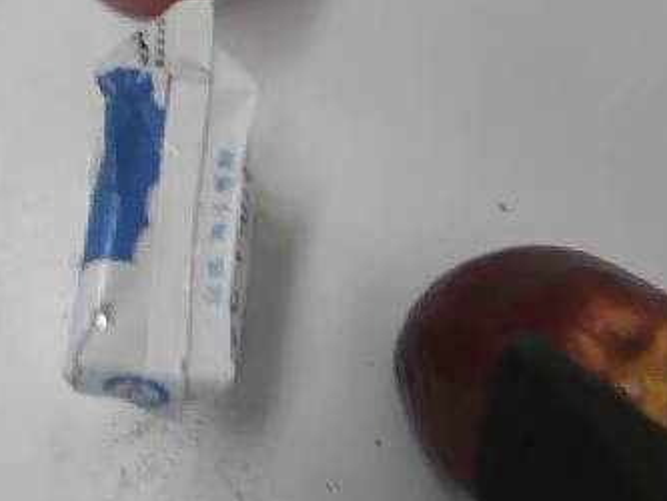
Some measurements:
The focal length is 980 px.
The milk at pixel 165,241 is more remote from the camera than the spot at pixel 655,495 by 83 millimetres.
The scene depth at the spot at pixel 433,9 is 284 millimetres.
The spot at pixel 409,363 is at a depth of 250 millimetres.
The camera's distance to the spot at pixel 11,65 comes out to 274 millimetres.
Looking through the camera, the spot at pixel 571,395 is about 105 millimetres away.
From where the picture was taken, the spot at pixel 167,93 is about 174 millimetres away.
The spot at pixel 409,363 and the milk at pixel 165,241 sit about 97 millimetres from each other.
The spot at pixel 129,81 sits 174 millimetres from the camera.
